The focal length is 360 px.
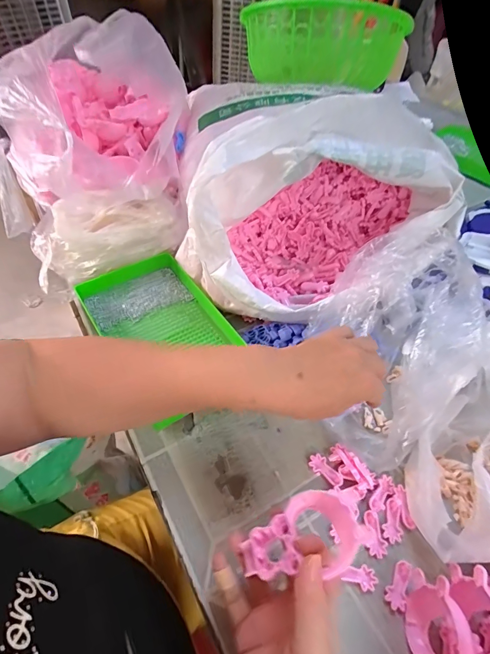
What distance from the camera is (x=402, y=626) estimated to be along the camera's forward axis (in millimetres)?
314

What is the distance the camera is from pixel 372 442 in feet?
1.280

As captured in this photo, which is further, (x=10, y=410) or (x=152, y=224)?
(x=152, y=224)

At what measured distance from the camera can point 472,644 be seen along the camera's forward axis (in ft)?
0.904

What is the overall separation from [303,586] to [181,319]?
34.8cm

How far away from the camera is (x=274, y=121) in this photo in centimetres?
44.6

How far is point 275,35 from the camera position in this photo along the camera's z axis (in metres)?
0.656

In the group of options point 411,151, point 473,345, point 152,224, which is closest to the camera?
point 473,345

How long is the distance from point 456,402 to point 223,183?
0.382 meters

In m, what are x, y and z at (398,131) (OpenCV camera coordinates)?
(0.214, -0.271, 0.502)

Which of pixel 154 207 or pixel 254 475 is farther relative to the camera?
pixel 154 207

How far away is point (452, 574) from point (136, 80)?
0.799 m

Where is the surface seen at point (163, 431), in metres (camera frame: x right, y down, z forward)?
(-0.092, 0.119, 0.411)

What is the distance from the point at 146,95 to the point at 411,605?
81.6 cm

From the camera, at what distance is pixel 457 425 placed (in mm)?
416

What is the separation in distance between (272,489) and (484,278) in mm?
433

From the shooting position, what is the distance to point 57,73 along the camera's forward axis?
624 millimetres

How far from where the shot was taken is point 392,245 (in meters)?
0.423

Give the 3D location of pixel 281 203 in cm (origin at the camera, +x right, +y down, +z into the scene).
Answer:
(6.1, -20.9, 61.2)

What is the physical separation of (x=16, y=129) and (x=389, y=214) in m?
0.577

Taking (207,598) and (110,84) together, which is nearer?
(207,598)

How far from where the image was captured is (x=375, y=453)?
0.390 metres

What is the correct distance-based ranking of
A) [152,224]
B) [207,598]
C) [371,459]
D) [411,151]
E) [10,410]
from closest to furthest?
[10,410]
[207,598]
[371,459]
[411,151]
[152,224]
